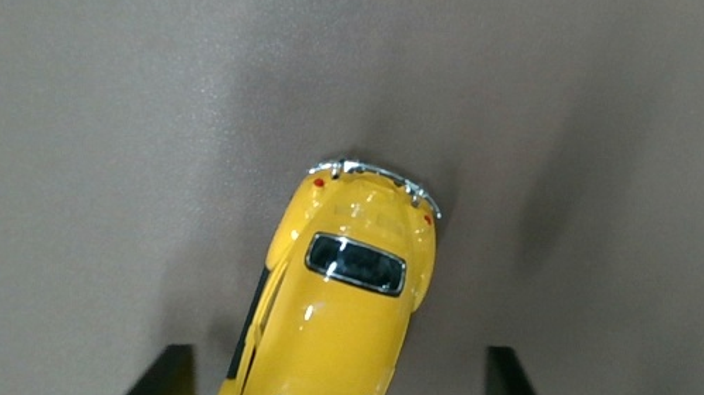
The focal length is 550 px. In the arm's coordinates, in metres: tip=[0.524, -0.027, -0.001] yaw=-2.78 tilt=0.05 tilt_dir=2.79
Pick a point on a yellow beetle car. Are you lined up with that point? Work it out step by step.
Yellow beetle car: pixel (347, 271)
Spot straight below the gripper: (341, 363)
Offset right in the picture: about 0.003 m
Offset up in the picture: about 0.037 m
Picture right, in the arm's axes = (cos(yaw), sin(yaw)) = (cos(-2.78), sin(-2.78)) = (-0.935, -0.354)
Picture up, in the arm's axes = (-sin(yaw), cos(yaw)) = (0.354, -0.935)
Move = offset right * picture right + offset up * picture up = 0.003 * (-0.935, -0.354) + 0.037 * (0.354, -0.935) = (0.010, -0.036) m
New position = tip + move = (0.524, -0.027) + (0.010, -0.036) = (0.534, -0.063) m
Length of the move = sqrt(0.010^2 + (-0.036)^2) = 0.037 m
Lined up (within 0.02 m)? 0.037 >= 0.02, so no
